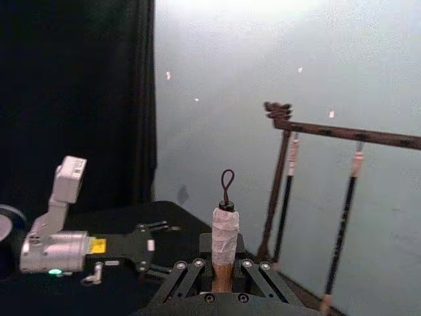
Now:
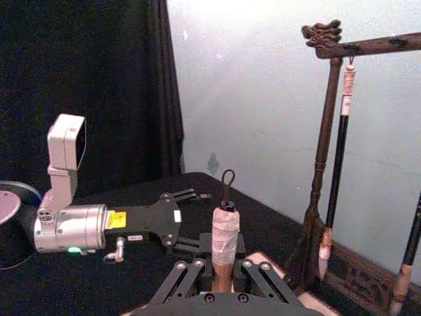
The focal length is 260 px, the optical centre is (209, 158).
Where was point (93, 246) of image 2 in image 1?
[73, 269]
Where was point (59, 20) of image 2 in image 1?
[52, 50]
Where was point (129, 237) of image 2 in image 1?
[106, 262]
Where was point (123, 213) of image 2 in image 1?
[104, 240]
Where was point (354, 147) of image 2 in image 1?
[302, 194]
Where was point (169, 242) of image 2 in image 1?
[142, 268]
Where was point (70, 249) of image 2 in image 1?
[51, 271]
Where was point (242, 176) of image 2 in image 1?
[208, 209]
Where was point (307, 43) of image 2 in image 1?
[267, 115]
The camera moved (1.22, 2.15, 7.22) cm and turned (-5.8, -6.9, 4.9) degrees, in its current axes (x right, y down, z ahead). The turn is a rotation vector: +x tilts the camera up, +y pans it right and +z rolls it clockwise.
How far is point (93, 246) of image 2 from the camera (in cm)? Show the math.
Match in image 1: (73, 269)
Lens distortion: small
Corrected for the turn = (73, 269) rotated by (5.8, 6.9, -4.9) degrees = (123, 243)
Disparity in x = 123 - 93 = 30 px
Pixels from centre = 123 - 209 = -86 px
Depth = (focal length * move right - pixels from centre * move ahead) / disparity = (260 * 1.22 - (-86) * 7.22) / 30 = (317.2 - (-620.92)) / 30 = 938.12 / 30 = 31.3 cm
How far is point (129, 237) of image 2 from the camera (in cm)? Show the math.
Match in image 1: (106, 262)
Lens distortion: small
Corrected for the turn = (106, 262) rotated by (5.8, 6.9, -4.9) degrees = (151, 236)
Disparity in x = 151 - 129 = 22 px
Pixels from centre = 151 - 209 = -58 px
Depth = (focal length * move right - pixels from centre * move ahead) / disparity = (260 * 1.22 - (-58) * 7.22) / 22 = (317.2 - (-418.76)) / 22 = 735.96 / 22 = 33.5 cm
